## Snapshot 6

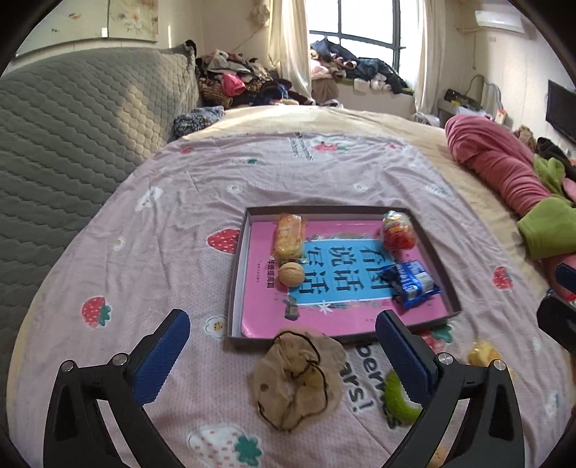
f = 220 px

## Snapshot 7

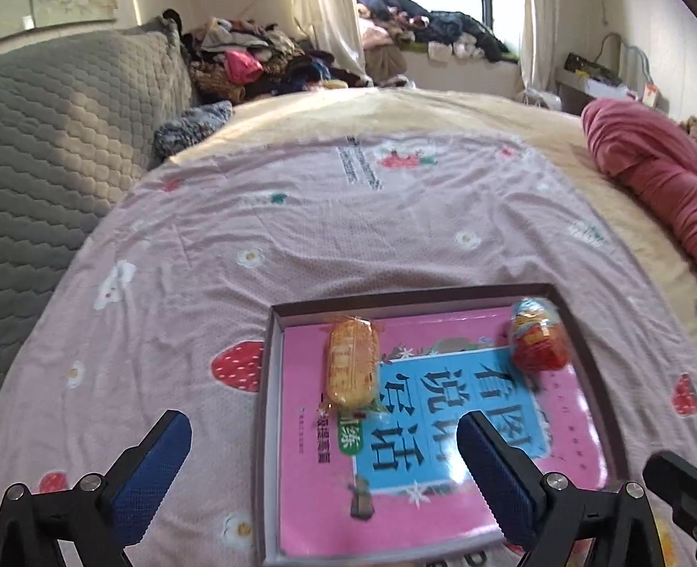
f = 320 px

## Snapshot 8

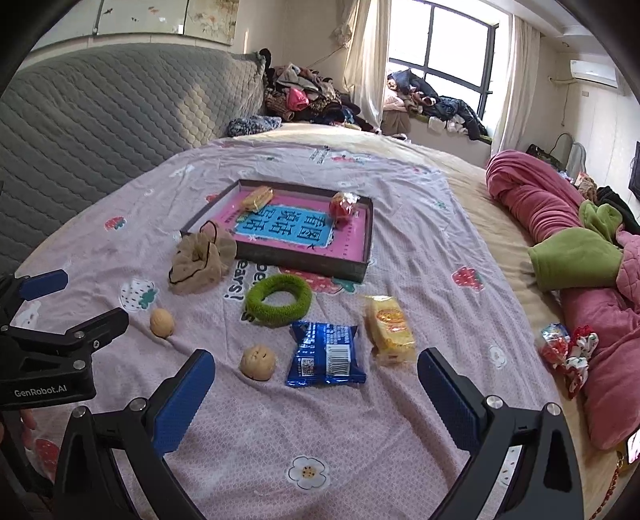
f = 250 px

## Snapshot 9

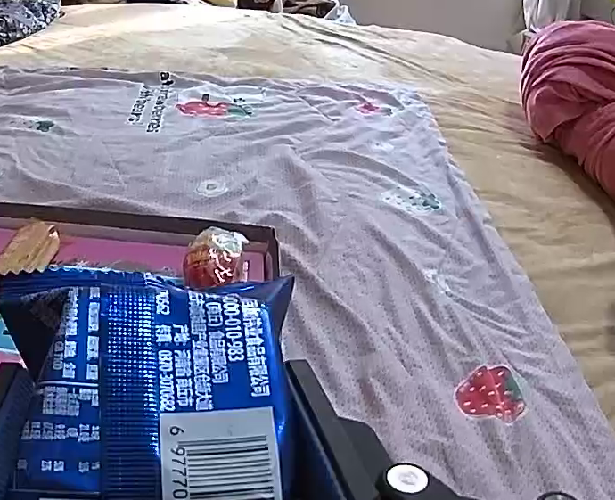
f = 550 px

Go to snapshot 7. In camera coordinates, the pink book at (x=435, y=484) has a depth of 201 millimeters.
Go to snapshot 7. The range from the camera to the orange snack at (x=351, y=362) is 252 millimeters.
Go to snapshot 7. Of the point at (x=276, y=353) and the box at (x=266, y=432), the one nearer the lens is the box at (x=266, y=432).
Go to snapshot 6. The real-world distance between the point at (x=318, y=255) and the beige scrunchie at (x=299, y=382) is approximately 192 millimeters.
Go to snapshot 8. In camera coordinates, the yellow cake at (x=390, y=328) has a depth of 248 millimeters.
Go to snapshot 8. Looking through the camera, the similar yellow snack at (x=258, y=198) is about 453 millimeters away.
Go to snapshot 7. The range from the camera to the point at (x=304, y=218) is 436 millimeters.
